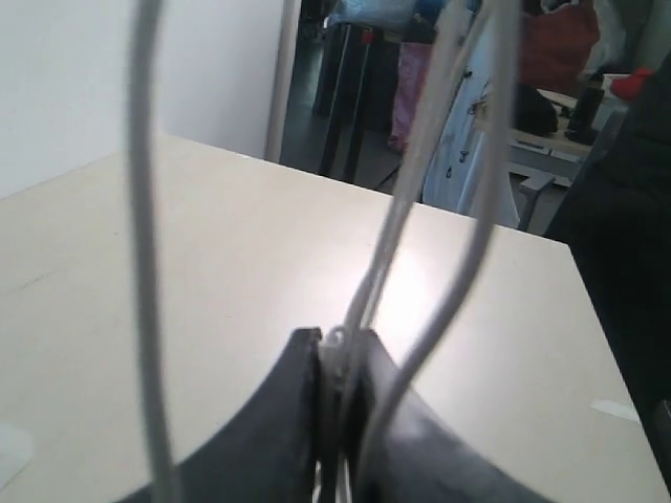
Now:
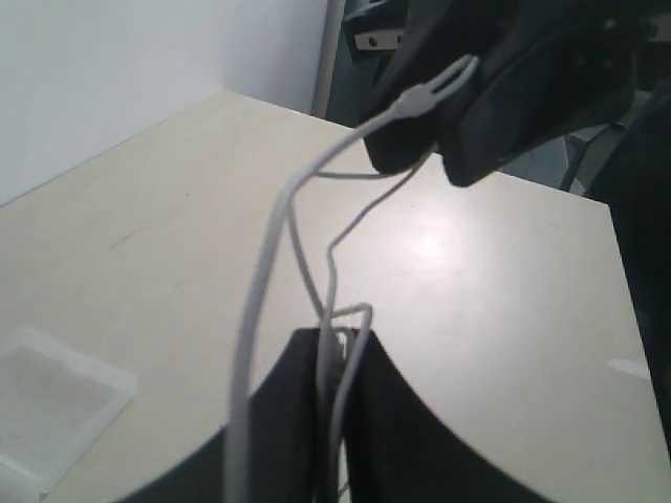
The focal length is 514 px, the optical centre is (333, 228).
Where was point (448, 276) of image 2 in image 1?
[412, 315]
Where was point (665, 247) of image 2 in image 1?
[625, 291]
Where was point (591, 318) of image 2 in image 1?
[568, 356]
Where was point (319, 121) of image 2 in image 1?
[271, 165]
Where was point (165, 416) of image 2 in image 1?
[65, 488]
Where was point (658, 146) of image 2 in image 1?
[609, 191]
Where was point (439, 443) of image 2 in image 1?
on the gripper
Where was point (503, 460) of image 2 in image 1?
out of view
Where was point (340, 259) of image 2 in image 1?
[292, 298]
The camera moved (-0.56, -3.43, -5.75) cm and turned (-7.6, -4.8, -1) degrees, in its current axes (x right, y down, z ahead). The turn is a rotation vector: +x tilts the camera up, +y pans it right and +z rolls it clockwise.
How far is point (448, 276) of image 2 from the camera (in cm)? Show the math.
In image 1: (412, 315)
Lens distortion: small
Corrected for the turn = (412, 315) rotated by (7.6, 4.8, 1) degrees = (454, 249)
Shift in y = 249 - 276 = -27 px
Pixels from centre = 249 - 228 = 21 px
Depth = (focal length * move down - pixels from centre * move ahead) / shift = (514 * (-3.43) - 21 * (-5.75)) / (-27) = (-1763.02 - (-120.75)) / (-27) = -1642.27 / (-27) = 60.8 cm
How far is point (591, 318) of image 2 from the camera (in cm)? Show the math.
In image 1: (568, 356)
Lens distortion: small
Corrected for the turn = (568, 356) rotated by (7.6, 4.8, 1) degrees = (614, 294)
Shift in y = 294 - 318 = -24 px
Pixels from centre = 294 - 228 = 66 px
Depth = (focal length * move down - pixels from centre * move ahead) / shift = (514 * (-3.43) - 66 * (-5.75)) / (-24) = (-1763.02 - (-379.5)) / (-24) = -1383.52 / (-24) = 57.6 cm
